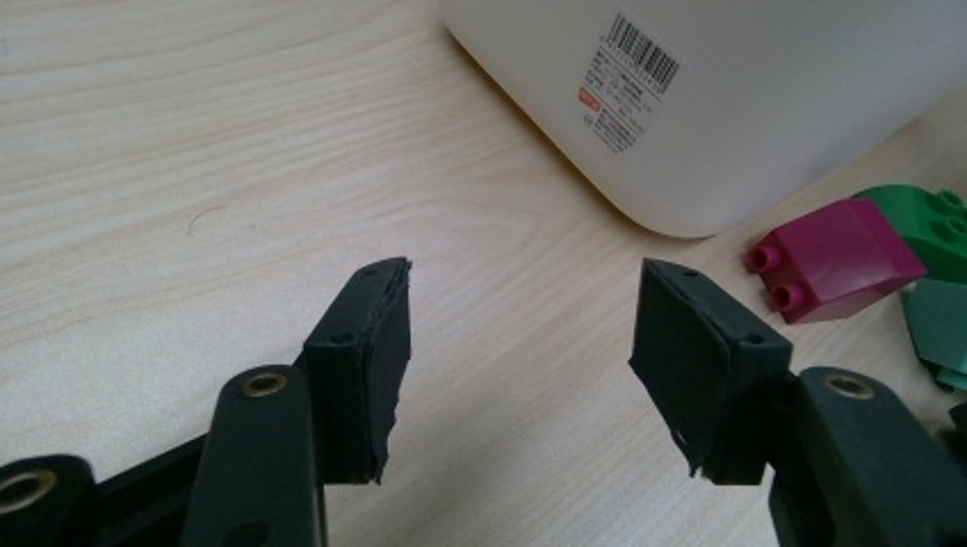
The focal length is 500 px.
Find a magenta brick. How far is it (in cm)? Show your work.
Pixel: (833, 258)
Opposite edges: (807, 215), (859, 309)
Apparent size = √((859 - 807)² + (309 - 215)²) = 107 px
Actual size ≈ 3.6 cm
Depth = focal length × actual size / apparent size = 500 × 3.6 / 107 = 16.8 cm
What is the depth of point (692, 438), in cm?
8.1
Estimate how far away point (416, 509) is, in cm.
11.8
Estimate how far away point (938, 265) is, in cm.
18.7
